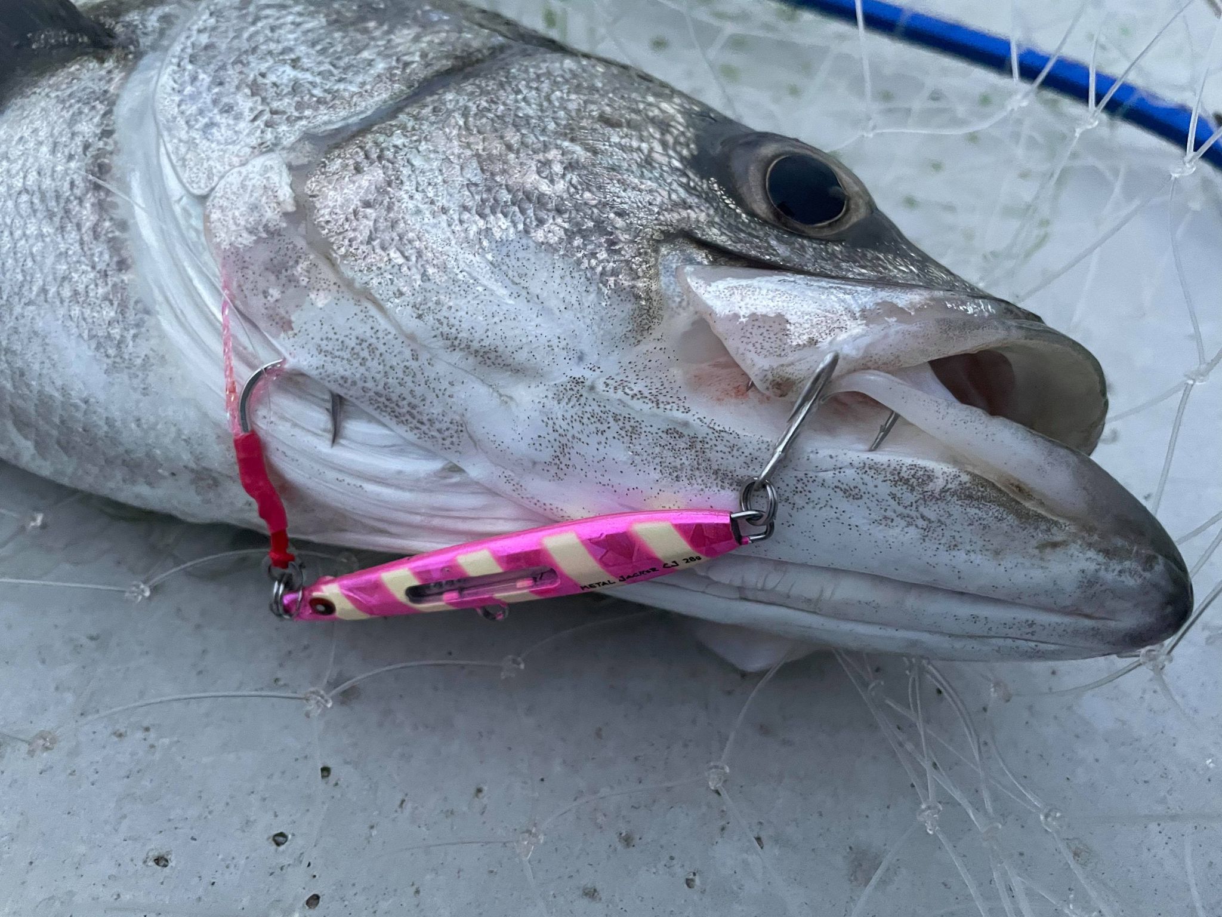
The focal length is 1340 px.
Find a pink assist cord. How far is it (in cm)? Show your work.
Location: (253, 455)
Edge pixels: (224, 291), (283, 568)
Apparent span = sqrt((283 - 224)**2 + (568 - 291)**2) = 283 px
True span ~ 4.3 cm
Distance from the camera = focal length * true span / apparent span = 1340 * 4.3 / 283 = 20.4 cm
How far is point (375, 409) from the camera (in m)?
0.195
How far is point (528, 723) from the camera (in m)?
0.224
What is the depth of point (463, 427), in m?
0.191
